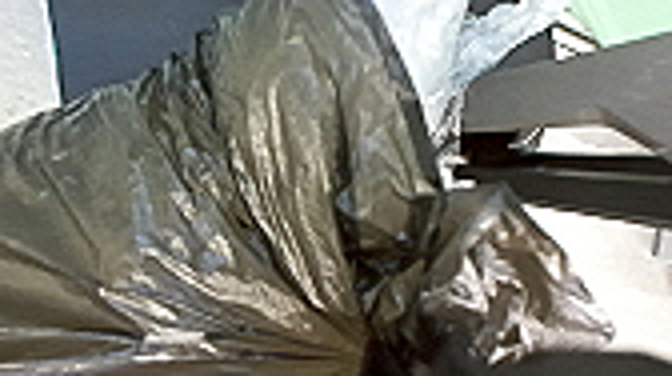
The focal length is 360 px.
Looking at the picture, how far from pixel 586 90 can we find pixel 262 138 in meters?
0.175

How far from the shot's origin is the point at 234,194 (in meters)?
0.124

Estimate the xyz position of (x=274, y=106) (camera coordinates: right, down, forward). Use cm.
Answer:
(-2.0, -2.7, 11.9)

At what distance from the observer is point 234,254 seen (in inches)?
4.92

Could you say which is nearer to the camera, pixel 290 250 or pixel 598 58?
pixel 290 250

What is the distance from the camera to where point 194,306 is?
0.124 meters

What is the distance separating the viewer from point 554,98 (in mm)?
201

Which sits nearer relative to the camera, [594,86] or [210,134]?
[210,134]

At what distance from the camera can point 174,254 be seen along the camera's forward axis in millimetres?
126

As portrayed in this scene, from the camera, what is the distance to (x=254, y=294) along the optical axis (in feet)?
0.407

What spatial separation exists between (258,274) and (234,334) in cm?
2.3

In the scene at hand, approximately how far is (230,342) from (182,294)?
2.3cm

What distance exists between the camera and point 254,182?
118 millimetres

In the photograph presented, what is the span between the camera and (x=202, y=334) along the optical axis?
124mm

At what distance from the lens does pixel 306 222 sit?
0.384 feet

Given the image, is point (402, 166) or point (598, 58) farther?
point (598, 58)

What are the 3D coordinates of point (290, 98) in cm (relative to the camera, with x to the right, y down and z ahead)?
(-1.5, -2.9, 11.8)

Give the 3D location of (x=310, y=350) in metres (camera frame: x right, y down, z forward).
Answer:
(-0.009, 0.055, 0.124)

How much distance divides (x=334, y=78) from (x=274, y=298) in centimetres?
7.6

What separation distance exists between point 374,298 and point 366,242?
1.8cm

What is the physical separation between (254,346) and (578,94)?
20.1 cm
